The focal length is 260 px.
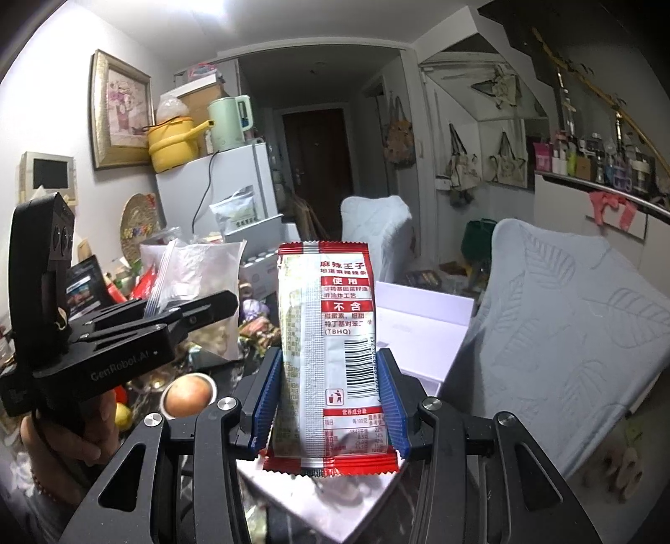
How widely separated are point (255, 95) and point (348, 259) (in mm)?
3143

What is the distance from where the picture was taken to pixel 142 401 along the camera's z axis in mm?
362

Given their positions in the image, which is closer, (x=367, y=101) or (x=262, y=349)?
(x=262, y=349)

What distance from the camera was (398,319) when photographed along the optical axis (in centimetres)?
49.0

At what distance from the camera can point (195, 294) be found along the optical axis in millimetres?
163

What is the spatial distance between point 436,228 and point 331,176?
223.5 centimetres

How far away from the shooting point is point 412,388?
8.5 cm

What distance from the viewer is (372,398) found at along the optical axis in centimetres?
10.3

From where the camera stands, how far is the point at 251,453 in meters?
0.061

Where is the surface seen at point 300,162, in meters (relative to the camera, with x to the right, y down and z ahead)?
(-0.436, -1.819, 3.473)

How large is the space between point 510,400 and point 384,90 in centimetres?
259.7

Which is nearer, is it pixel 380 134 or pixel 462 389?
pixel 462 389

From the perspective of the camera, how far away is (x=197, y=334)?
0.167 m

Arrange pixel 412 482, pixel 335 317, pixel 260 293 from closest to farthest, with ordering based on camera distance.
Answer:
pixel 335 317
pixel 412 482
pixel 260 293

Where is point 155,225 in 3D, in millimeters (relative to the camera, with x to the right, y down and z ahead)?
(-608, -209, 731)

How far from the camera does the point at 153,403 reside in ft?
1.180

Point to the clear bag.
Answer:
(188,277)
